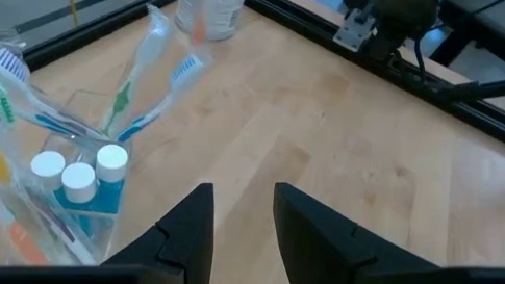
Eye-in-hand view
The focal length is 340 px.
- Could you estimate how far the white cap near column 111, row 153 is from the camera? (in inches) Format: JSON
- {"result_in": 9.9}
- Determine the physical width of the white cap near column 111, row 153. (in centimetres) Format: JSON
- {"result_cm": 2.0}
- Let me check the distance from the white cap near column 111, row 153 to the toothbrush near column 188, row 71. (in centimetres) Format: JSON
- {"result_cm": 8.5}
